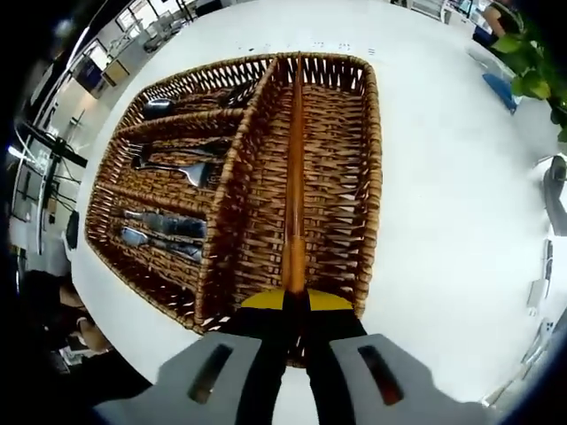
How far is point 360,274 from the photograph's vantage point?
0.093 metres

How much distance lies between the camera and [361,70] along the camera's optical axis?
14.0 centimetres

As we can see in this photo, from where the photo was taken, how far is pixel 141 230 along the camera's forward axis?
0.169m

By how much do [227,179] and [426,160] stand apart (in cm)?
19.0

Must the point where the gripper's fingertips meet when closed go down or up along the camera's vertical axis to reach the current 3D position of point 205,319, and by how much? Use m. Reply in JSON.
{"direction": "down", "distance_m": 0.022}

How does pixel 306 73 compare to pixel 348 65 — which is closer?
pixel 348 65

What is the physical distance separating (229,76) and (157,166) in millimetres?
144

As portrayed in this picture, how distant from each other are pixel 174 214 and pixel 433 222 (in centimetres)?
25.3

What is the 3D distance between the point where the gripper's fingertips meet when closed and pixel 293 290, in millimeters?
31

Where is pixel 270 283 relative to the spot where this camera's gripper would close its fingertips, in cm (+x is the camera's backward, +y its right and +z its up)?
(-1.2, -3.0, -0.6)

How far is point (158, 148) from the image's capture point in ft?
0.629

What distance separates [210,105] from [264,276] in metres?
0.208

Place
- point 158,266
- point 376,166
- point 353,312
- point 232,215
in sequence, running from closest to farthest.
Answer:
point 353,312 < point 376,166 < point 232,215 < point 158,266

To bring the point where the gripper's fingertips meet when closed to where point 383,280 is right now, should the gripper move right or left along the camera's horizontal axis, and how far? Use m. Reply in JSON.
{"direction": "right", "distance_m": 0.061}

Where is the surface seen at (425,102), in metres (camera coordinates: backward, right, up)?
(-0.174, 0.175, 0.139)

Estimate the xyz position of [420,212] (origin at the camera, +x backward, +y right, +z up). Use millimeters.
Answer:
(-144, 116, -6)

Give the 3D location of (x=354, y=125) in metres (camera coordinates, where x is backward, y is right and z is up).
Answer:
(-0.163, 0.059, 0.079)

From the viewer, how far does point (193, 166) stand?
0.551 feet

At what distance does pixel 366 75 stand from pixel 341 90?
0.149 feet

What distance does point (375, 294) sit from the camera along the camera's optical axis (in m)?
0.130

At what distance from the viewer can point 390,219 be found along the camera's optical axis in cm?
14.5

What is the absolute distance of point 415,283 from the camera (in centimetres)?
12.6

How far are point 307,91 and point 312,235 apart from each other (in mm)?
154

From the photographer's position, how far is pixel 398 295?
12.6 centimetres

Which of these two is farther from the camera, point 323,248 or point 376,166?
point 323,248

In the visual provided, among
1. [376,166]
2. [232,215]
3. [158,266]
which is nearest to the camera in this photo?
[376,166]

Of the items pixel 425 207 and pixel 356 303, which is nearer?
pixel 356 303
